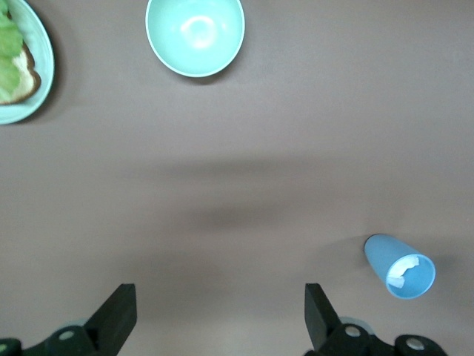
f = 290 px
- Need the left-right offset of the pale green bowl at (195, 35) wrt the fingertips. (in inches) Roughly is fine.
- Left: 2 inches.
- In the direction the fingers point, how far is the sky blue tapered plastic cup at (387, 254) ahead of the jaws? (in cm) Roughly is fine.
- 30 centimeters.
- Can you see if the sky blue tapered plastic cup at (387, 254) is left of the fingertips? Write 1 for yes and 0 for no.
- 0
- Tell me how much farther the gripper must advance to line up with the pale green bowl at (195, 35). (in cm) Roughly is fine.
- 29 centimeters.
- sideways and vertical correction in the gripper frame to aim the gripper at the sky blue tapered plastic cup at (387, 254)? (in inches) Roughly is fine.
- Right: 10 inches, then down: 3 inches.
